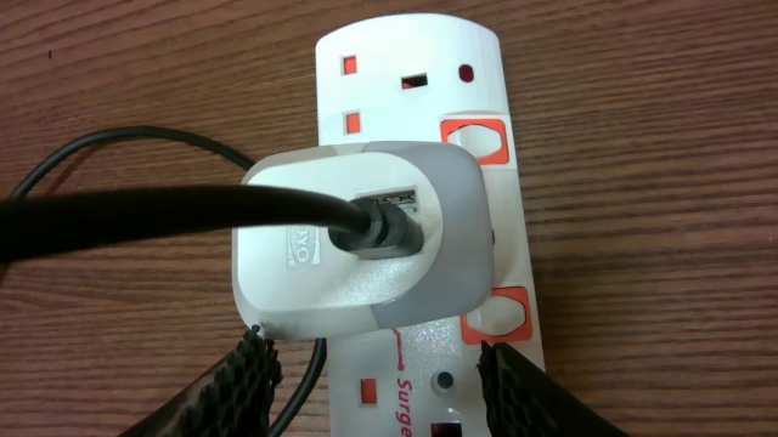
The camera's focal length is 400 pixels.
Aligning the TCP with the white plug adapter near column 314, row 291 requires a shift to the left.
